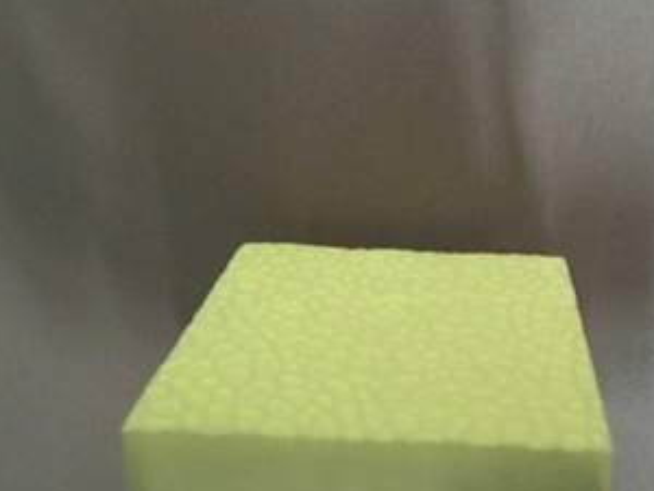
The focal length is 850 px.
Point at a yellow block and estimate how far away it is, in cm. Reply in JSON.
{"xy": [371, 439], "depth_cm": 10.3}
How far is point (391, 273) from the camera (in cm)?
14.5
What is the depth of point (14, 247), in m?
0.185
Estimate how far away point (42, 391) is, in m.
0.194
